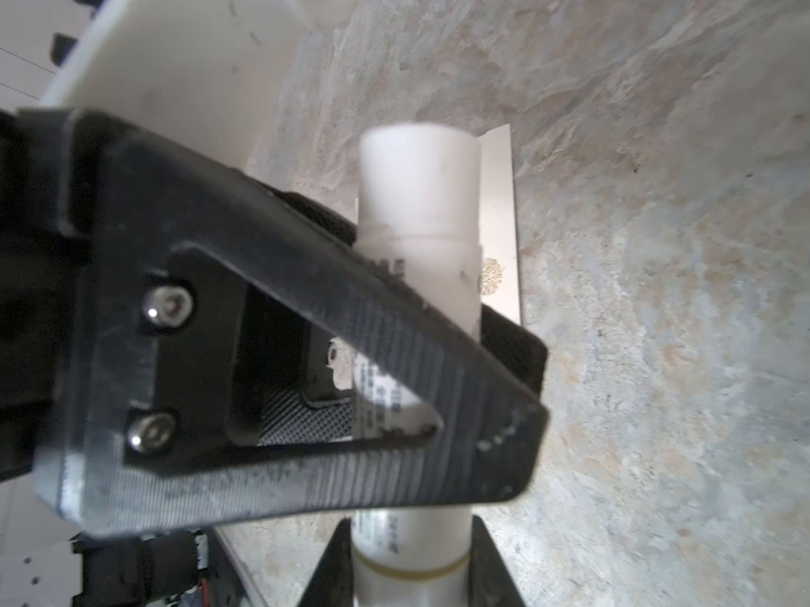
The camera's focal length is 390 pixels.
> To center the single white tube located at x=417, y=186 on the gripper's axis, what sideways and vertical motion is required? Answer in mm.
right by 4; up by 76
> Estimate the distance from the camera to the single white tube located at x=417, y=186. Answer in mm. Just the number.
67
